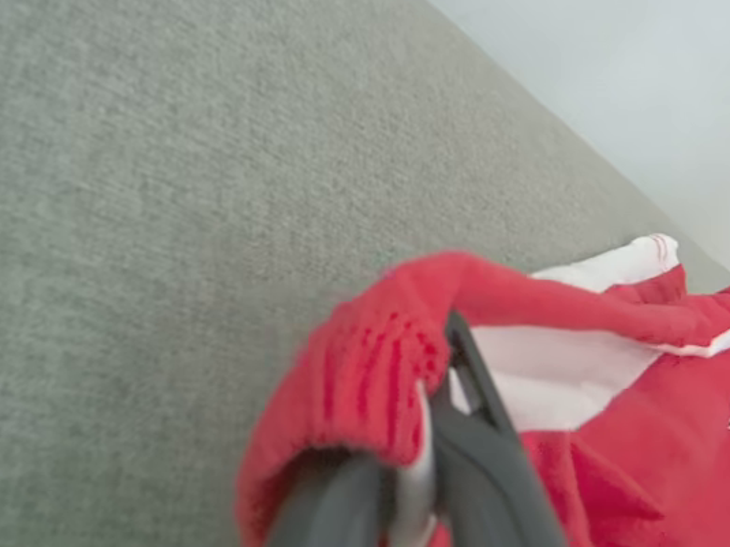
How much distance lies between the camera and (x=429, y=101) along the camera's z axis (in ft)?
0.753

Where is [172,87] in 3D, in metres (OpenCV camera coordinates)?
(-0.040, -0.039, 0.141)

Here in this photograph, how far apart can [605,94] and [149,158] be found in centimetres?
51.6

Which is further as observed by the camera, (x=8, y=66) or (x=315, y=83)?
(x=315, y=83)

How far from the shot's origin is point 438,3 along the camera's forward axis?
0.481 metres

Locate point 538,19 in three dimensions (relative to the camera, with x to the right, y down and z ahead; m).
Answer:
(0.130, -0.191, 0.496)

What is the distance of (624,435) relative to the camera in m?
0.188

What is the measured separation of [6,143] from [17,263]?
0.070ft

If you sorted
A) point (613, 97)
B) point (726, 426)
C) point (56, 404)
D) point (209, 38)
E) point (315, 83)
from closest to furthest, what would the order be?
point (56, 404)
point (209, 38)
point (315, 83)
point (726, 426)
point (613, 97)

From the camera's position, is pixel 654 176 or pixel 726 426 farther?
pixel 654 176

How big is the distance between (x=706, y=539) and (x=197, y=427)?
153 mm

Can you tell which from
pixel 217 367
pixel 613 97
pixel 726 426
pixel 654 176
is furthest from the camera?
pixel 654 176

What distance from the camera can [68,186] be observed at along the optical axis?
0.377 ft

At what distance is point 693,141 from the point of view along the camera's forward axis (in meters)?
0.615

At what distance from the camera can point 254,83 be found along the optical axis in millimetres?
161

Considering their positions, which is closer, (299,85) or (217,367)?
(217,367)

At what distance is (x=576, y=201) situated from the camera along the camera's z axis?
298 mm

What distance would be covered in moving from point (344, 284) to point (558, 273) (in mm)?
105

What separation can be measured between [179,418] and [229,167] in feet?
0.185

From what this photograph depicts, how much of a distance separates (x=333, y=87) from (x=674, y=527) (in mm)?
154

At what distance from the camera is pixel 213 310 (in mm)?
126

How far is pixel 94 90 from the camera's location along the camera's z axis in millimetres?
127

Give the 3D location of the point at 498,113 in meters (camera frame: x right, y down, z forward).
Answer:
(0.056, -0.067, 0.278)
